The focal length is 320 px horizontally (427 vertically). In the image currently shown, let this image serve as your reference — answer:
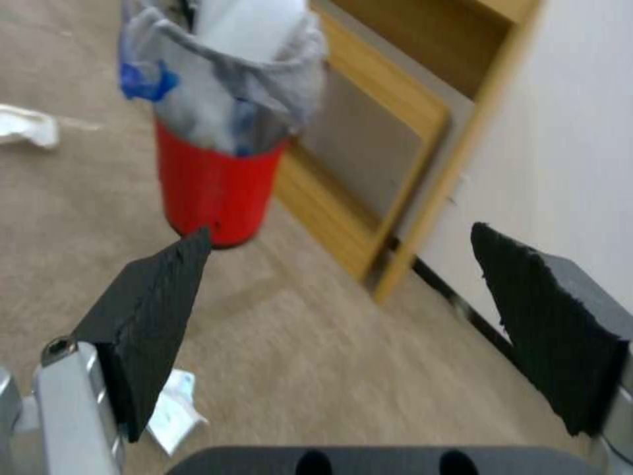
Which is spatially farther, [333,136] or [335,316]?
[333,136]

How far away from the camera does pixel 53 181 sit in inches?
25.18

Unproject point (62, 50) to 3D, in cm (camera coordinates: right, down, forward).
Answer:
(-87.8, -48.6, 110.9)

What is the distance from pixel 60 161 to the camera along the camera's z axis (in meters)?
0.695

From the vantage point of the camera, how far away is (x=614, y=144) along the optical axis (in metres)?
1.038

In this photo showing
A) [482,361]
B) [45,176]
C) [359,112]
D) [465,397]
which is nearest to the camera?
[45,176]

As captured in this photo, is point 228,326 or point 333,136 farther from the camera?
point 333,136

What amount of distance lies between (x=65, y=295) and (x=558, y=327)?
611mm

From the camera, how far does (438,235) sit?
1.330 meters

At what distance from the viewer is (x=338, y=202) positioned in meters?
1.190

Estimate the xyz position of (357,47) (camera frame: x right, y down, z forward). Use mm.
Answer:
(126, -459, 1033)

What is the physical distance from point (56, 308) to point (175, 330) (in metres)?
0.512

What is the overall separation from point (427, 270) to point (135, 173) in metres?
1.099

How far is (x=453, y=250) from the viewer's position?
1309 millimetres

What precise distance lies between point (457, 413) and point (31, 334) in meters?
0.798

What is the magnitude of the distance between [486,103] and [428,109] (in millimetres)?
182

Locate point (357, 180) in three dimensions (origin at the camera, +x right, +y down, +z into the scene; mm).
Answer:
(178, -196, 1462)

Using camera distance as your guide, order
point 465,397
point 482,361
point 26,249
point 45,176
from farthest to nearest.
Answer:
1. point 482,361
2. point 465,397
3. point 45,176
4. point 26,249

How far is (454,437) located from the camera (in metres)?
0.678

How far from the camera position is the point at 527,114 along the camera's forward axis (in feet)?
3.730

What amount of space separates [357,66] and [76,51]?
39.64 inches

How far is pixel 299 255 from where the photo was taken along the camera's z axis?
36.84 inches

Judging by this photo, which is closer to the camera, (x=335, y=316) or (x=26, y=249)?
(x=26, y=249)
